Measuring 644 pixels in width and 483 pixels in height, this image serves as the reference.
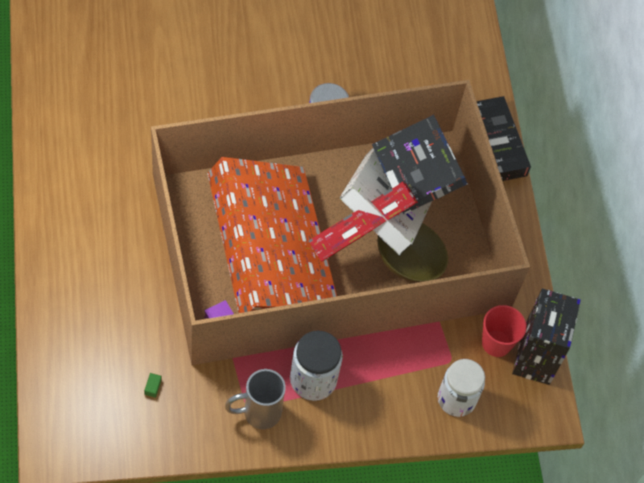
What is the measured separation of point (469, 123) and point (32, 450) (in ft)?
3.278

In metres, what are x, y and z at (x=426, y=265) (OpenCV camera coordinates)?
(0.193, 0.044, 2.765)

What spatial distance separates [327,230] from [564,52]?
32.02 inches

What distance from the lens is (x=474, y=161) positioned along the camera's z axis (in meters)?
2.818

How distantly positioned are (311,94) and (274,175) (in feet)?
0.596

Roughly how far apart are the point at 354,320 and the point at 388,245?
7.32 inches

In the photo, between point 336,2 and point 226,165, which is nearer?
point 226,165

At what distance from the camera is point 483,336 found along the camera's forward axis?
2682 mm

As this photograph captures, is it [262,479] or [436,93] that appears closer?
[436,93]

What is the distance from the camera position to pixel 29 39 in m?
2.957

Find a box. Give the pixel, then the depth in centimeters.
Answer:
(362, 221), 263.4 centimeters

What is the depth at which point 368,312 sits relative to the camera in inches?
103.48

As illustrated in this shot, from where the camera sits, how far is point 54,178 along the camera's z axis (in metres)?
2.813

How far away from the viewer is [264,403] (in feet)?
8.244

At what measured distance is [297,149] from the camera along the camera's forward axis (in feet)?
9.381

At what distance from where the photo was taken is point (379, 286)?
2.758 m

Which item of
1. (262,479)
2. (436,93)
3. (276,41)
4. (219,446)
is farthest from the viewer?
(262,479)

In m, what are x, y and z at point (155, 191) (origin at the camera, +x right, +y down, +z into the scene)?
(-0.314, -0.095, 2.818)
